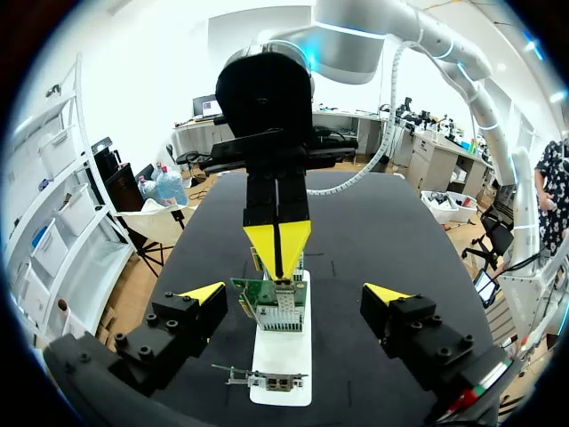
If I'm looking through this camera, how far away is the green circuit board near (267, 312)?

Around 180 mm.

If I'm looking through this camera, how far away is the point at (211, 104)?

Around 2228 mm.

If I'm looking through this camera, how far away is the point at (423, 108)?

Around 2099 mm.

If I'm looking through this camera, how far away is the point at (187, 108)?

Around 2311 mm.

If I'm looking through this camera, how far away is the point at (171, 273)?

Around 311 mm.

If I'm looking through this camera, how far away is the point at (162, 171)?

Around 1567 mm.

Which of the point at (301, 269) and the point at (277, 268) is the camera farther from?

The point at (301, 269).

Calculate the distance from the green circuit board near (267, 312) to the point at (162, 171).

Around 2017 mm.

